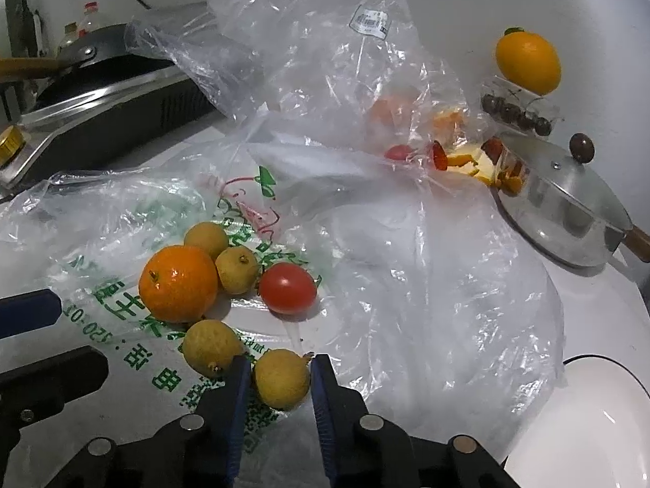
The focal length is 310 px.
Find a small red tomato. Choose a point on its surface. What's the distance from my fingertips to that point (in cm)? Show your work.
Where the fingertips would meet: pixel (282, 367), depth ≈ 12.9 cm
Small red tomato: pixel (288, 290), depth ≈ 14.7 cm
Forward = object depth − fingertip depth = 14.7 − 12.9 = 1.8 cm
Right of the fingertips ≈ 0.3 cm
Down from the fingertips ≈ -3.3 cm
Total distance = √(forward² + right² + down²) = √(1.8² + 0.3² + (-3.3)²) = 3.8 cm
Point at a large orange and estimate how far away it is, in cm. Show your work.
Position in the image: (179, 278)
Edges: (178, 245), (178, 322)
Span in pixels = 322 − 245 = 77 px
Physical span ≈ 3.7 cm
Depth = focal length × physical span / span in pixels = 310 × 3.7 / 77 = 14.9 cm
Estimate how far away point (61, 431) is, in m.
0.111
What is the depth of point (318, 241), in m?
0.170
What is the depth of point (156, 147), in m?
0.328
